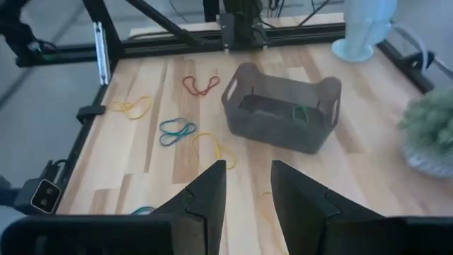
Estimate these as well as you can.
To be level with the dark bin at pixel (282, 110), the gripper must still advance 37.5 centimeters.
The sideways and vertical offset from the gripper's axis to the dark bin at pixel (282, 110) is 10.3 centimeters right and 7.8 centimeters down.
